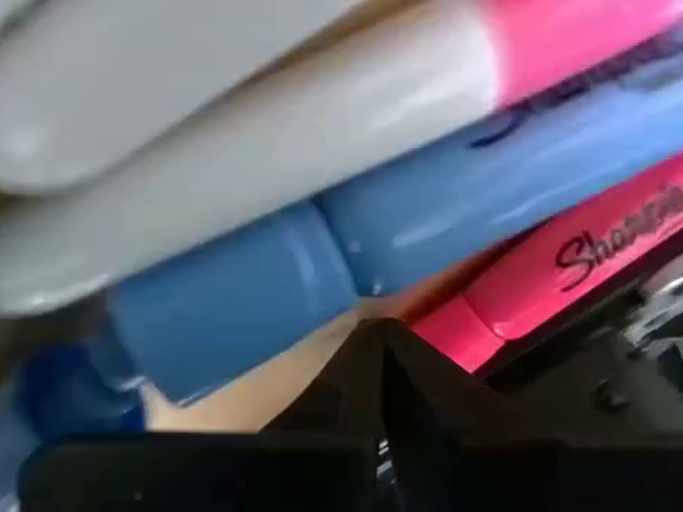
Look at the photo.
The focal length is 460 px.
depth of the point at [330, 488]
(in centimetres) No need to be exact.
Depth: 4 centimetres.
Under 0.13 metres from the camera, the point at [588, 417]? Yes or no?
yes
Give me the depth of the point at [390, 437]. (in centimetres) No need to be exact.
That's 9 centimetres.
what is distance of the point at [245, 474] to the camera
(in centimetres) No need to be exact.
4 centimetres, roughly.
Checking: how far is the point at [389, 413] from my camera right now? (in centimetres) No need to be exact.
9 centimetres.
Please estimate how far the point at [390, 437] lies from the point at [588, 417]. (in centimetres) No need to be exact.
I get 5 centimetres.
